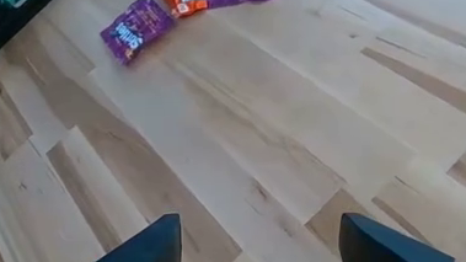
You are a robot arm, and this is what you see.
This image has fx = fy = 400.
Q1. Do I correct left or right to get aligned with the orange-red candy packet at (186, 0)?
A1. Left

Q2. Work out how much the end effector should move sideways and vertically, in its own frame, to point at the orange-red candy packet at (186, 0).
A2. Left: 2.3 in and up: 2.7 in

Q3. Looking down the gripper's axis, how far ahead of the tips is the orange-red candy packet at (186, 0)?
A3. Approx. 13.9 in

